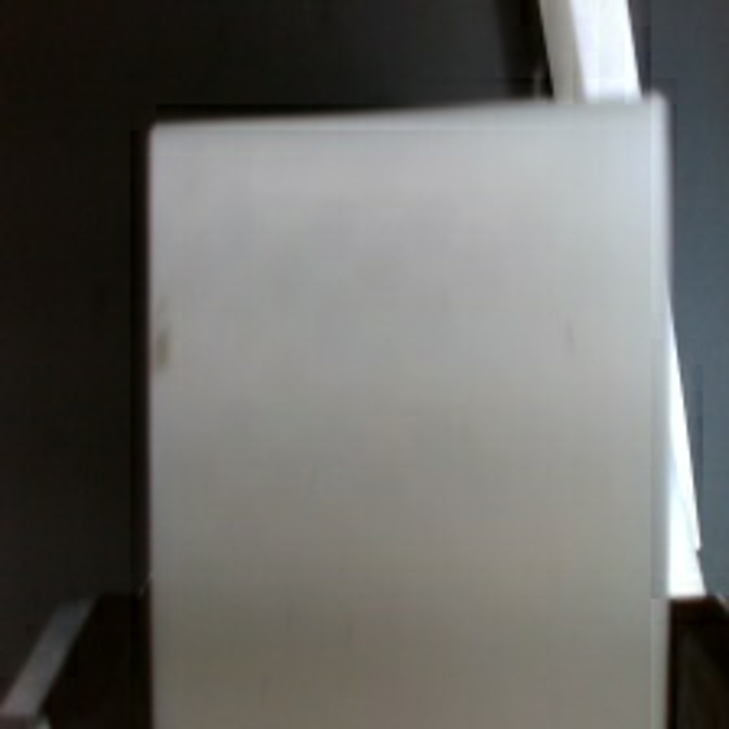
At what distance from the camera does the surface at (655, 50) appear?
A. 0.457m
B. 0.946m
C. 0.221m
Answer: C
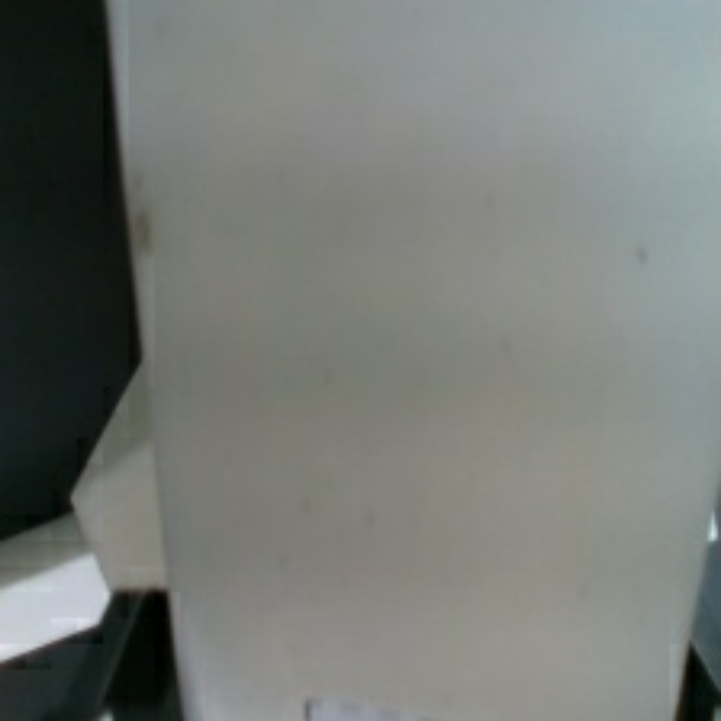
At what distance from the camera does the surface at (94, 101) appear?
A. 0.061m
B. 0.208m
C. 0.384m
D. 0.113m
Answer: B
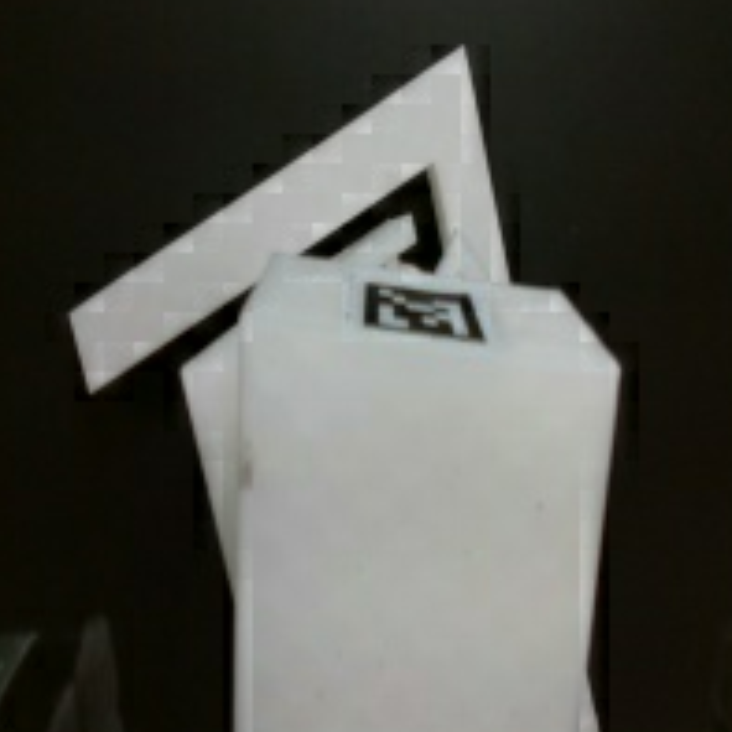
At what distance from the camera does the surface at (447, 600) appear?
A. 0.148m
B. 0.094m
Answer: B
